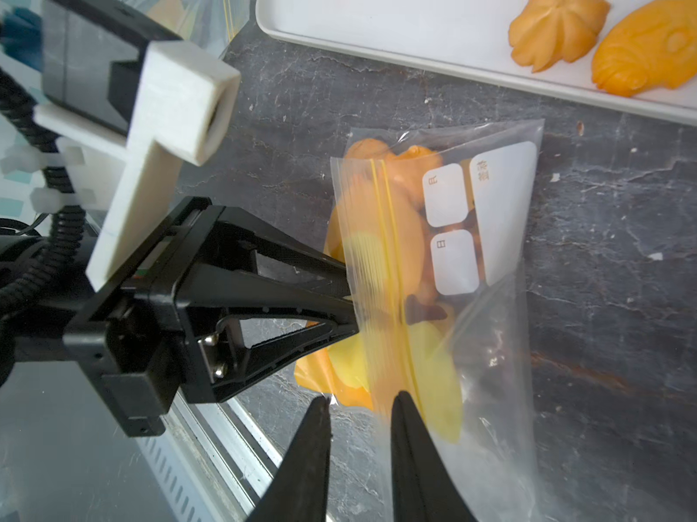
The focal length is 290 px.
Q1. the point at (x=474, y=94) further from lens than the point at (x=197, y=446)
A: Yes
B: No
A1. B

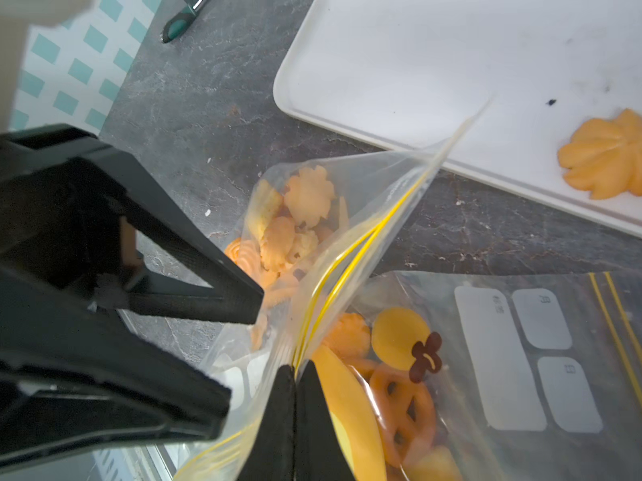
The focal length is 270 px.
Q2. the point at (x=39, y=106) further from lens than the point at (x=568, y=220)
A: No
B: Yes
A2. B

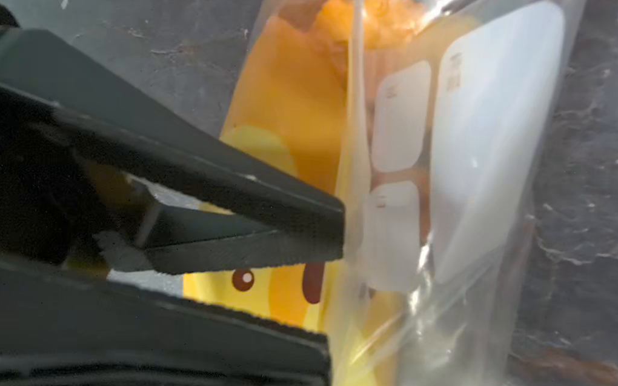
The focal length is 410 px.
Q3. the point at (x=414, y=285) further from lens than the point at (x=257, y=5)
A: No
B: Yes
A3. A

